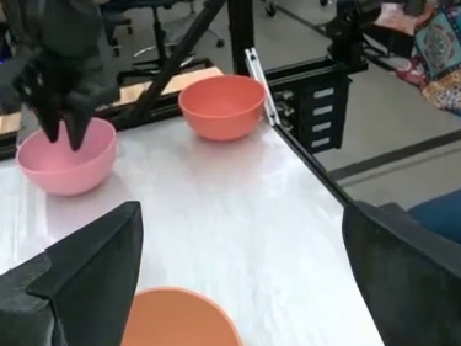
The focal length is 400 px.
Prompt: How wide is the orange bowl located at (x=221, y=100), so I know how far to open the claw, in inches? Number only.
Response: 6.0

